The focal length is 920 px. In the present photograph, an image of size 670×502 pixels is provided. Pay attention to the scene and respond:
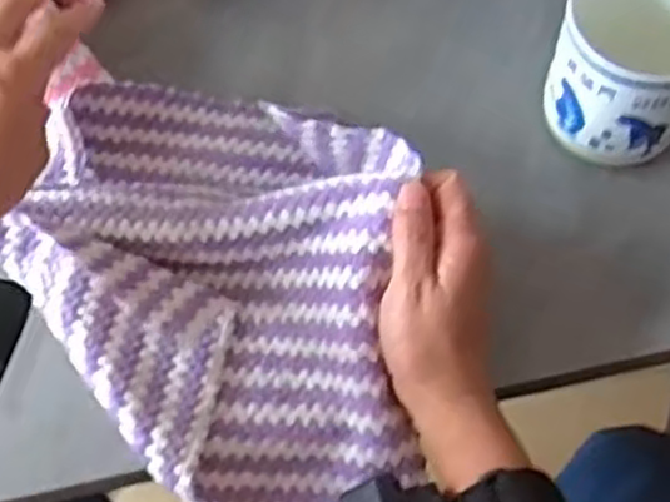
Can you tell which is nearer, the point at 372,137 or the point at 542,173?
the point at 372,137

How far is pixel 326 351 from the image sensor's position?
48.1cm

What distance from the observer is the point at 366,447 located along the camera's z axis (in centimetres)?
47.9

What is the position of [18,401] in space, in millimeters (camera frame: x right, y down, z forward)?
(-173, 82, 514)

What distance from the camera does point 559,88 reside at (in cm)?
51.6

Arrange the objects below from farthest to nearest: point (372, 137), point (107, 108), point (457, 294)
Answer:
point (107, 108), point (372, 137), point (457, 294)

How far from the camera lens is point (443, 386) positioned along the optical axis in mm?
436

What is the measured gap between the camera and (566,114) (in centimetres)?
51.8

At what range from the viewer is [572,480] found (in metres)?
0.643

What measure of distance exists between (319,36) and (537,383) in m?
0.260

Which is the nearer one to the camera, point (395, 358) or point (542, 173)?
point (395, 358)

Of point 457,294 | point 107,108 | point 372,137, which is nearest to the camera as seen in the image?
point 457,294

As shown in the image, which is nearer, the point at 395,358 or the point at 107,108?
the point at 395,358

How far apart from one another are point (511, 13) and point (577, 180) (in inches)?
5.01

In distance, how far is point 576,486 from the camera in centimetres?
62.9

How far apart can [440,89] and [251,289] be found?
0.180m

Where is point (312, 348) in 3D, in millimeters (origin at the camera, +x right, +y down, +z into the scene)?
(-11, 51, 491)

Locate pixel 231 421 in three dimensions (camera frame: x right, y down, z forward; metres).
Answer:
(-0.054, 0.089, 0.490)

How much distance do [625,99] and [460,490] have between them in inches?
8.49

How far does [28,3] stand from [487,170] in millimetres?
278

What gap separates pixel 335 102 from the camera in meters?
0.572

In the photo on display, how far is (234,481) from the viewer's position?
49.0 centimetres

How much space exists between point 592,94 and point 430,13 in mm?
155
